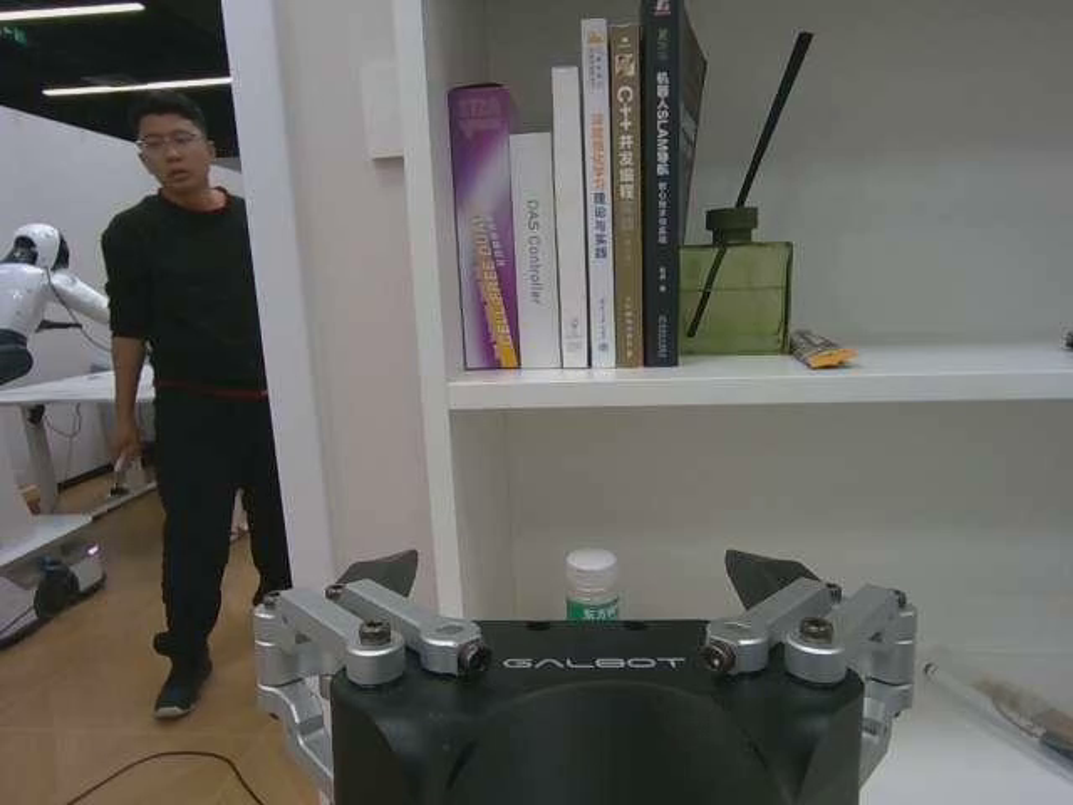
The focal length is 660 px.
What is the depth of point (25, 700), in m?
1.919
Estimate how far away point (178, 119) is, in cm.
145.9
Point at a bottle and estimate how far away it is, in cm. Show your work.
Position in the image: (590, 566)
Endpoints: (567, 584), (616, 584)
Span in the image = 616 - 567 = 49 px
Real span ≈ 3.7 cm
Distance = focal length · real span / span in the image = 660 · 3.7 / 49 = 49.8 cm
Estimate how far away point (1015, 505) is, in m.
0.665
